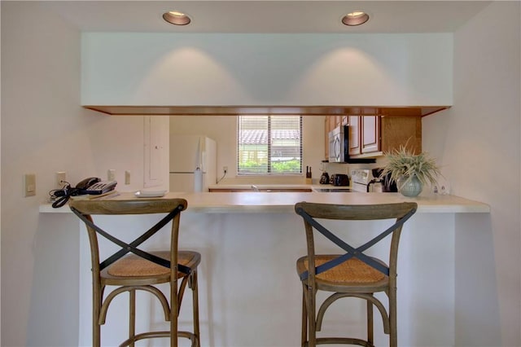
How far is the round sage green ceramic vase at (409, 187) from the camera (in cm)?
153.6
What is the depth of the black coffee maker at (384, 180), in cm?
236.5
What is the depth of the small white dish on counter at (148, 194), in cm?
156.4
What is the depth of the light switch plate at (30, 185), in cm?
125.2
